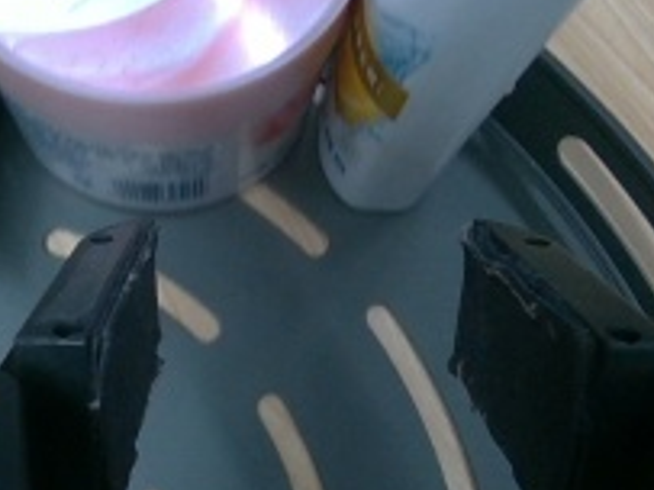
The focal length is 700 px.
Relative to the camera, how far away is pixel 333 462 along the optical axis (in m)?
0.190

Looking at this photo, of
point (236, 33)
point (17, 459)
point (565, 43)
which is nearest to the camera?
point (17, 459)

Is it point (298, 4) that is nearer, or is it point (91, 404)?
point (91, 404)

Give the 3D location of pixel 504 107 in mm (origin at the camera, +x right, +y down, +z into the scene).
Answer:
(52, -41, 217)

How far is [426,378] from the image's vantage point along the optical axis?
0.201 meters

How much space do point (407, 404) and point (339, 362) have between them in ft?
0.072

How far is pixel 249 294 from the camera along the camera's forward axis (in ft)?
0.652

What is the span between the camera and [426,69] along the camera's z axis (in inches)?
5.49

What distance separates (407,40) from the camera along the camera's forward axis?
13.6cm

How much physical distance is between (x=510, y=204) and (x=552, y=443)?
145mm

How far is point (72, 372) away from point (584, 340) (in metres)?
0.054

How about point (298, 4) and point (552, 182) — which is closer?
point (298, 4)

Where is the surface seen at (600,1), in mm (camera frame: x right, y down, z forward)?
(92, -83, 251)

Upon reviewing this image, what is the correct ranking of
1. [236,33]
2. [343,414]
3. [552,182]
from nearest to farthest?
[236,33], [343,414], [552,182]

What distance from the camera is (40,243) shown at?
0.191 metres

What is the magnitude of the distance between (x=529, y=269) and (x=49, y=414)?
6.1 centimetres

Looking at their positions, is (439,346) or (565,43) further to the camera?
(565,43)

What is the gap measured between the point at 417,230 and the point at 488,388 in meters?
0.118

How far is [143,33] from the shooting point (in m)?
0.139

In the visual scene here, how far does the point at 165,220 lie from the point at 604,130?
0.121 meters

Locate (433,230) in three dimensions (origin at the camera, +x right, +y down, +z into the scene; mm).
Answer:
(31, -4, 214)

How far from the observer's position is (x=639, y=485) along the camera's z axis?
0.259ft

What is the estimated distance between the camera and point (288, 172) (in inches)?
8.33
